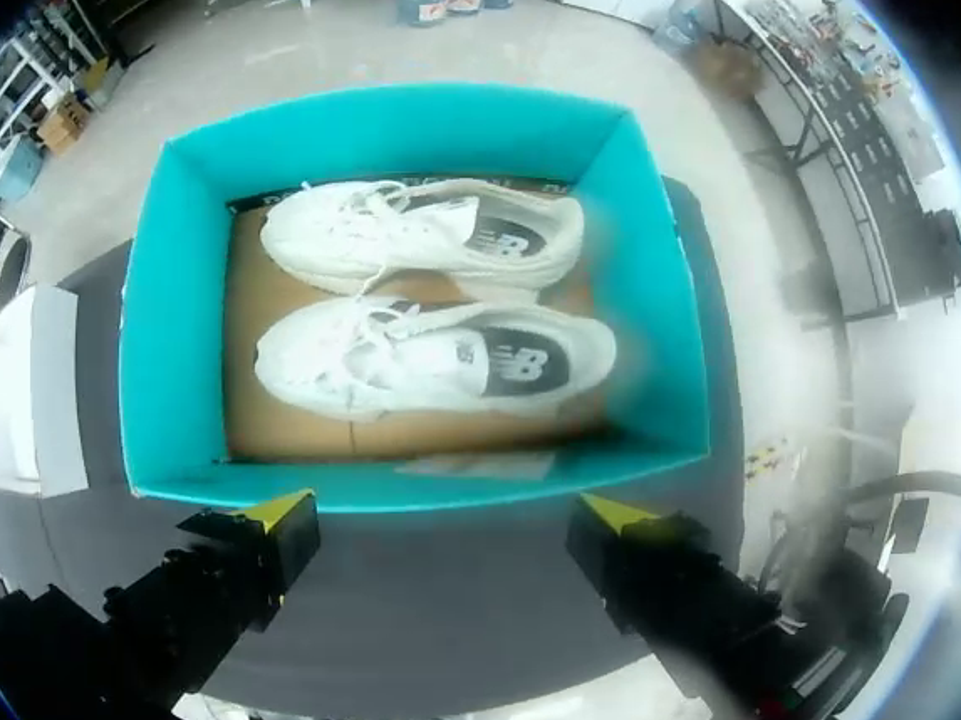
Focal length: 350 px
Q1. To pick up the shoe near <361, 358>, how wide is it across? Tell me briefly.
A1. Probably around 7.3 centimetres.

